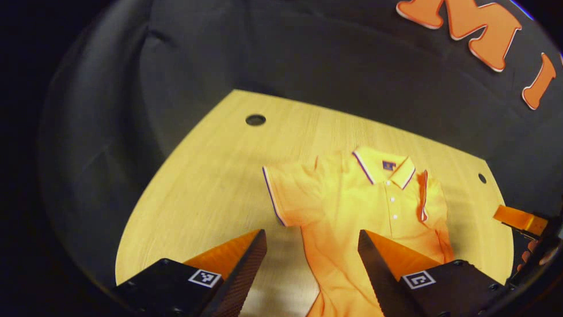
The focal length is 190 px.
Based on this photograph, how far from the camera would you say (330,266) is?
24.5cm

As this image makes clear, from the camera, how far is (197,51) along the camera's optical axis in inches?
17.65

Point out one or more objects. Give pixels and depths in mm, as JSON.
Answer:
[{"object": "black cloth wall", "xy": [318, 58], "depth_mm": 424}, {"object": "orange polo shirt", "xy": [347, 214], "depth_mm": 309}, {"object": "wooden table", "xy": [203, 185], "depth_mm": 346}]

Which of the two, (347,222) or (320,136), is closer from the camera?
(347,222)

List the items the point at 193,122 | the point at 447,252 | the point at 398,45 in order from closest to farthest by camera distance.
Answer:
the point at 447,252, the point at 398,45, the point at 193,122

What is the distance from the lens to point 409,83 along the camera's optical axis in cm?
37.9

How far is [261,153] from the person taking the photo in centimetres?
41.6

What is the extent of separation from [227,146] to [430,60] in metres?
0.582

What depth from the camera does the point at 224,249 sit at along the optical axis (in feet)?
0.371

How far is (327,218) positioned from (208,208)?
0.220 metres

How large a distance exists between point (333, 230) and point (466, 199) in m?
0.447

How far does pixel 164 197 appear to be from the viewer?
12.40 inches

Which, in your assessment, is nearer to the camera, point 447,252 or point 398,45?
point 447,252

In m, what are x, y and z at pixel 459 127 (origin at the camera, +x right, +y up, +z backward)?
(0.603, 0.120, -0.405)

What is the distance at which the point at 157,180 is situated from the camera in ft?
1.109

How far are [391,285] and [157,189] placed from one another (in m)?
0.415

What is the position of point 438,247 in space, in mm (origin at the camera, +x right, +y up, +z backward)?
(322, -227, -241)

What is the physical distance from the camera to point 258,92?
1.918 feet
